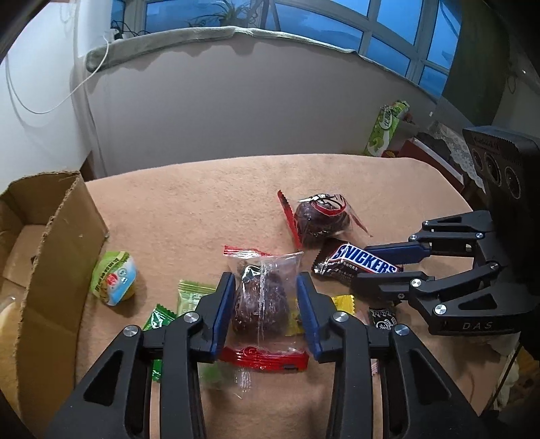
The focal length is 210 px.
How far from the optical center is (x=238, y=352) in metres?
0.100

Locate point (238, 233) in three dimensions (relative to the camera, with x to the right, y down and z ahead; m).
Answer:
(-0.022, 0.007, 0.166)

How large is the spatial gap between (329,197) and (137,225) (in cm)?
16.4

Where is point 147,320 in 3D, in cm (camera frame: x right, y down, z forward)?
(-7.7, 6.2, 10.9)

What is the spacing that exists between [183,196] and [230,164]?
0.225 feet

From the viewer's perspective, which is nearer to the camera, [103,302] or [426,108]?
[103,302]

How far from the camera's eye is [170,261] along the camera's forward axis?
14.0 centimetres

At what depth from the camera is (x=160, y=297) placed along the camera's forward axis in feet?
0.400

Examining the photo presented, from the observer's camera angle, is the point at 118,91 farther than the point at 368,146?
No

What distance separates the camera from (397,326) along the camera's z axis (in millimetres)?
66

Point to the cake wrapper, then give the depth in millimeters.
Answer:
(261,290), 107 millimeters

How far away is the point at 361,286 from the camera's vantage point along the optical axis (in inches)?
5.17

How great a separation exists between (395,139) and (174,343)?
0.956 metres

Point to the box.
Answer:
[60, 243]

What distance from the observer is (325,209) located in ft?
0.494

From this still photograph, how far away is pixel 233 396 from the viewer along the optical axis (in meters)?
0.088

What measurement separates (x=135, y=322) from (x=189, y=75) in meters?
0.588

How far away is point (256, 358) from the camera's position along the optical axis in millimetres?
97

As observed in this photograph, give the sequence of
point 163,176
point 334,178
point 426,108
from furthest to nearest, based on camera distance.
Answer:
point 426,108, point 334,178, point 163,176
